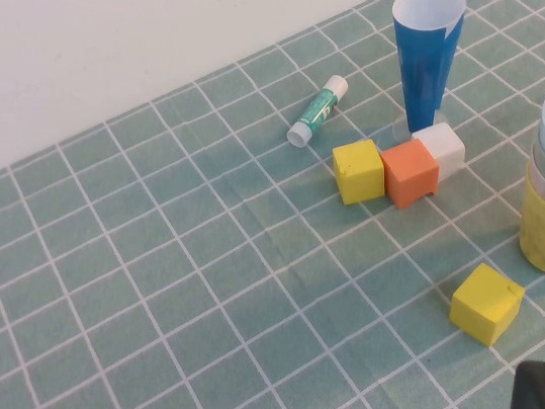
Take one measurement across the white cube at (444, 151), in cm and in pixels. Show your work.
Physical size: about 4.4 cm
Endpoints: (429, 126), (456, 170)
Size in the image = sqrt((456 - 429)^2 + (170 - 126)^2) = 52 px
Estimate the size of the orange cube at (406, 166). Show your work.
Physical size: about 4.7 cm
Endpoints: (396, 146), (422, 197)
Size in the image = sqrt((422 - 396)^2 + (197 - 146)^2) = 57 px
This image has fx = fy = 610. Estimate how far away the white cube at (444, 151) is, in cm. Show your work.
Distance = focal length * physical size / size in the image = 610 * 4.4 / 52 = 51.6 cm
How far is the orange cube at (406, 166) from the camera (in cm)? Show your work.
Distance = focal length * physical size / size in the image = 610 * 4.7 / 57 = 50.3 cm
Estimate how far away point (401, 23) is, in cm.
45.2
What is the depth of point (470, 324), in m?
0.43
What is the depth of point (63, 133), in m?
0.59
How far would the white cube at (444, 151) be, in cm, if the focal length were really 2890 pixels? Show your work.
Distance = focal length * physical size / size in the image = 2890 * 4.4 / 52 = 244.5 cm
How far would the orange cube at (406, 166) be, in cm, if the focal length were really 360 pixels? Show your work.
Distance = focal length * physical size / size in the image = 360 * 4.7 / 57 = 29.7 cm
